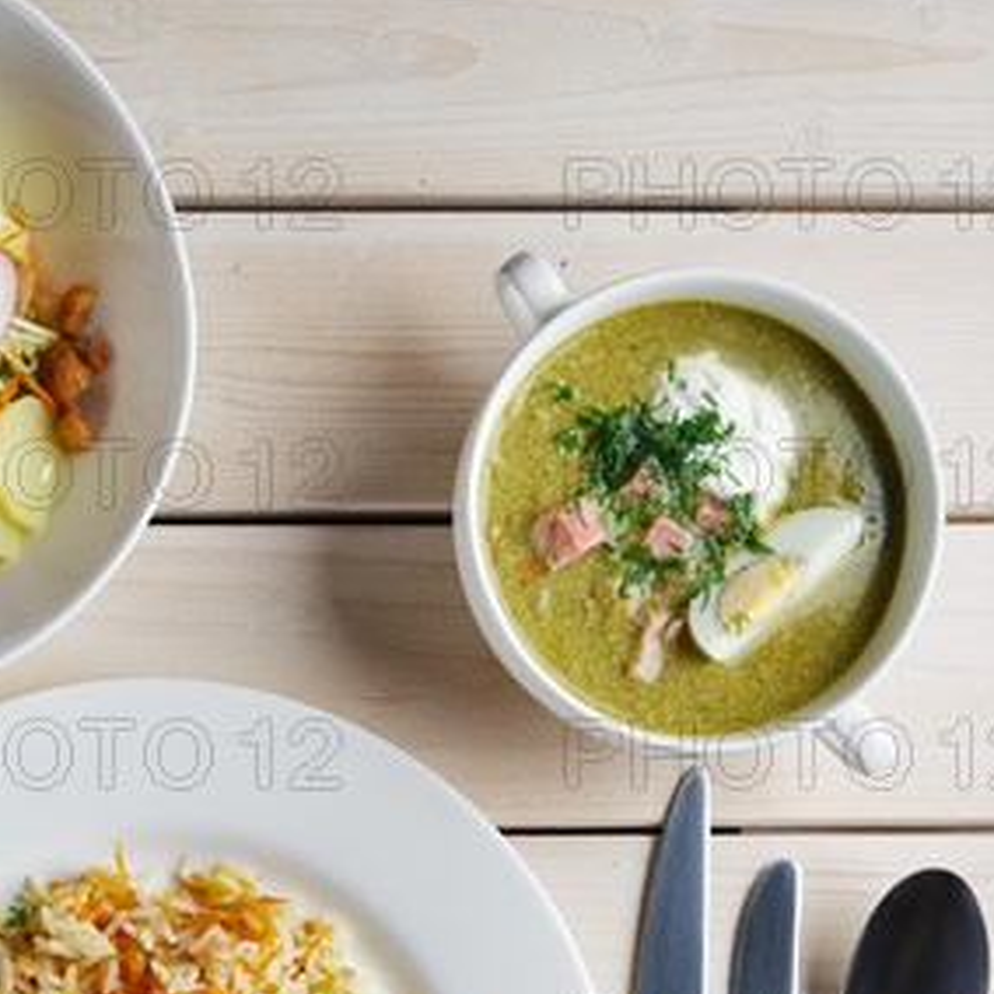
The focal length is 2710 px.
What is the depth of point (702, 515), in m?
0.75
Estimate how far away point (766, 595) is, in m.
0.76
